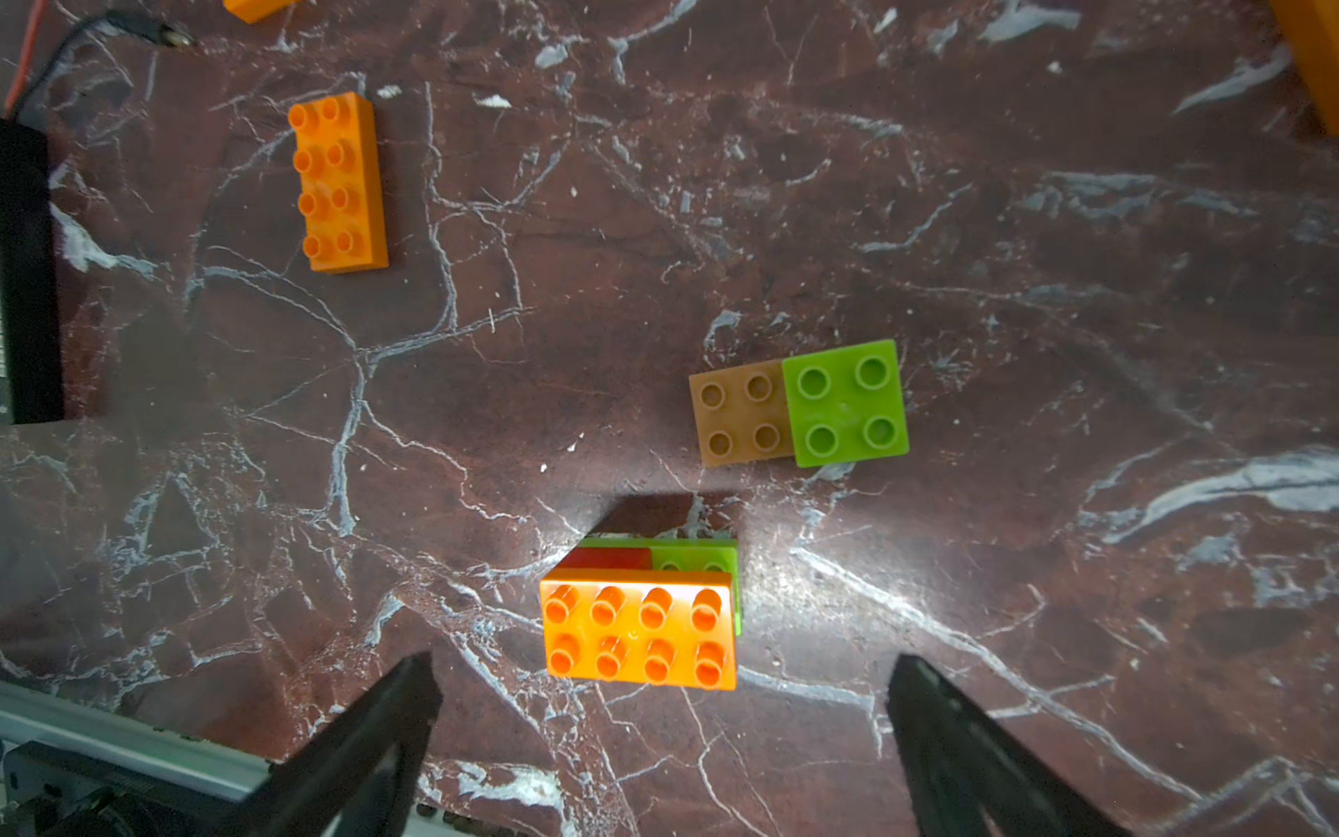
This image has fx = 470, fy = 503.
Input: After mirroring the image left-to-right, would the lime green studded brick at (844, 385) sit to the right or left of the orange oblong studded brick at (337, 167)?
Output: left
Input: If the orange oblong studded brick at (337, 167) is tapped gently on its right side as the camera sees it, so it shifts a bit, are the lime green studded brick at (844, 385) and the orange oblong studded brick at (337, 167) further apart or closer together afterwards?
Output: further apart
Input: Which is safer from a crop that removes the bottom part of the photo, the orange oblong studded brick at (337, 167) or the lime green studded brick at (844, 385)?
Output: the orange oblong studded brick
